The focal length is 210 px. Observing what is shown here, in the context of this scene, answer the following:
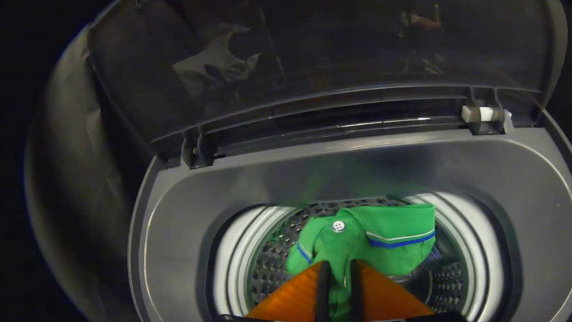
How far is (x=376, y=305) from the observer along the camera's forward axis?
0.066 m

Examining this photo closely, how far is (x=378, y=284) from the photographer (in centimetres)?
8.6

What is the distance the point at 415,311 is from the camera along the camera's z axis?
5.4cm

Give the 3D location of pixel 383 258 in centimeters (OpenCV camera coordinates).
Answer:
(6.4, 7.9, 12.2)

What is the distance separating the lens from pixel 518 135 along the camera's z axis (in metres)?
0.090

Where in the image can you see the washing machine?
(366,171)

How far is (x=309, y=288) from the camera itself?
0.093 m

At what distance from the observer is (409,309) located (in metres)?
0.057

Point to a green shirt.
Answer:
[372, 238]

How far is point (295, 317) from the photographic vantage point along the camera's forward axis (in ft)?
0.216

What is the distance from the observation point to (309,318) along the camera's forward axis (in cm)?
6.4
